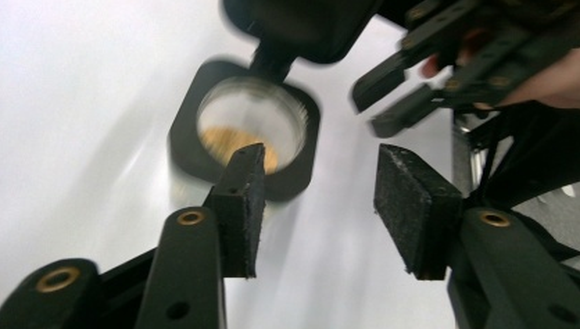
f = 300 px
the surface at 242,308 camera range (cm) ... 19.3
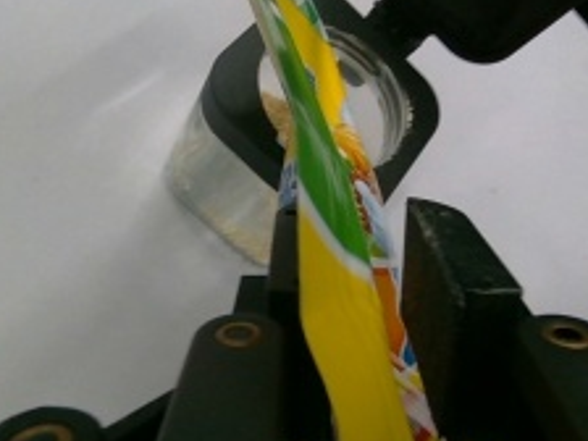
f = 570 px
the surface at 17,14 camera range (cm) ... 24.8
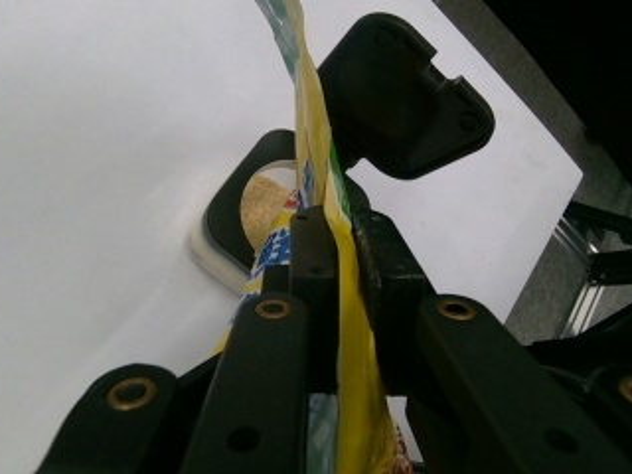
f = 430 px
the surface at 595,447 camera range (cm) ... 4.9
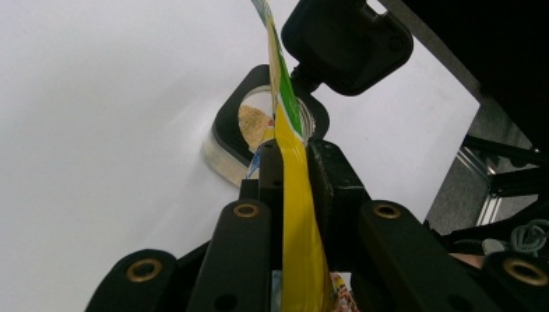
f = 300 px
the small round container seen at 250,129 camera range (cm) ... 28.9
